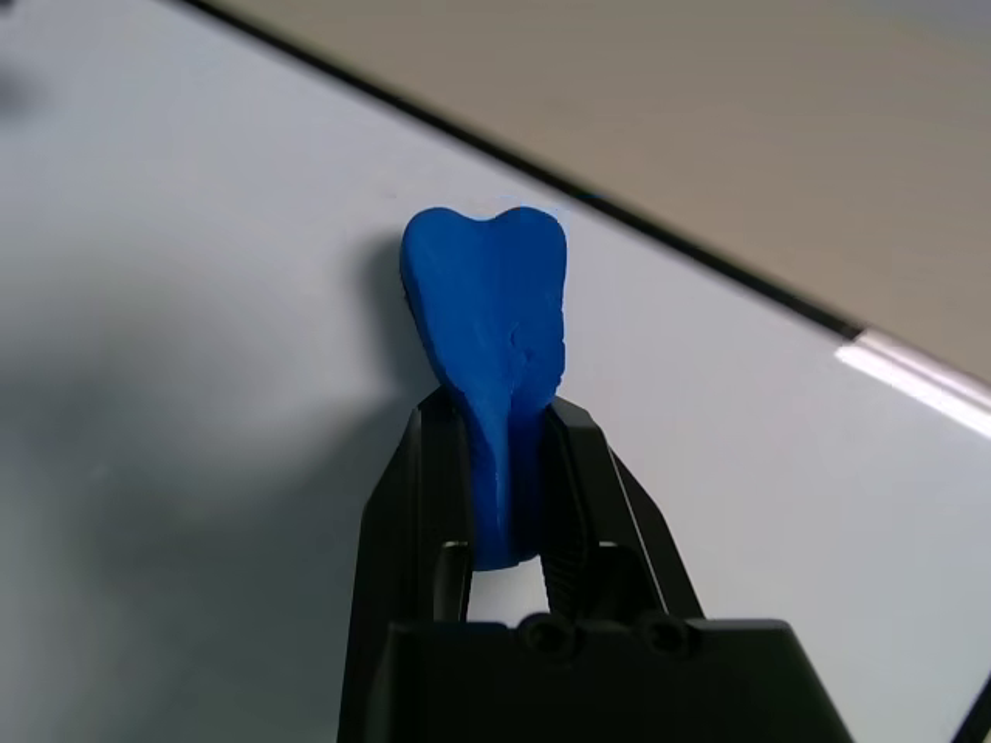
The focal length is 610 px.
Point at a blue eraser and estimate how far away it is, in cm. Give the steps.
Location: (483, 282)
Edges: (483, 220), (483, 568)
Span in the image = 568 - 220 = 348 px
Actual span ≈ 7.1 cm
Depth = focal length * actual span / span in the image = 610 * 7.1 / 348 = 12.4 cm
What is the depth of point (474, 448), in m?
0.114
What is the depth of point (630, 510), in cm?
9.2
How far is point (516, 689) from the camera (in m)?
0.057
